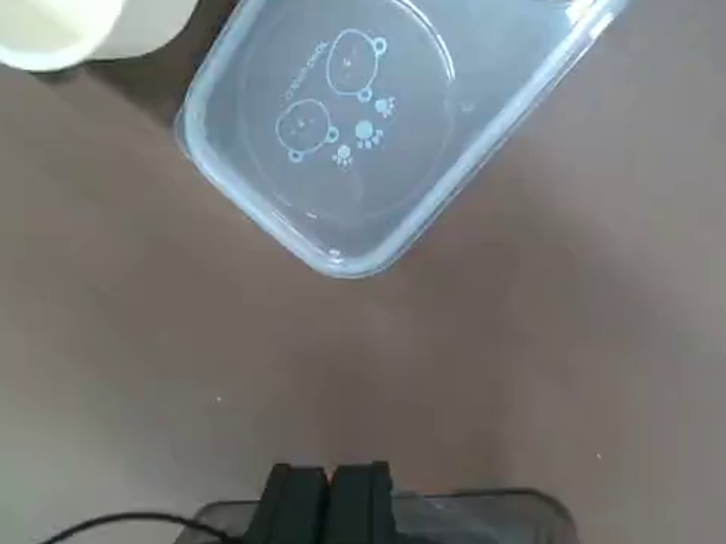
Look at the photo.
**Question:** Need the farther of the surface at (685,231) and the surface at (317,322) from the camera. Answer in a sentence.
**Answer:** For the surface at (685,231) versus the surface at (317,322), the deeper object is the surface at (317,322).

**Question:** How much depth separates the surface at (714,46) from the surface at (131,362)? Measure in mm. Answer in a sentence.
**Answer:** In this image, the surface at (131,362) is behind the surface at (714,46) by roughly 94 millimeters.

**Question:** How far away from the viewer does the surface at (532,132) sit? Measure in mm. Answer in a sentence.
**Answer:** The depth at the surface at (532,132) is 235 millimeters.

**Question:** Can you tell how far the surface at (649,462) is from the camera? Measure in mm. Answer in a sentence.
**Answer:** Relative to the camera, the surface at (649,462) sits at a depth of 266 millimeters.

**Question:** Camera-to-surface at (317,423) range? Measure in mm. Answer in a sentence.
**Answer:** The depth of the surface at (317,423) is 296 millimeters.

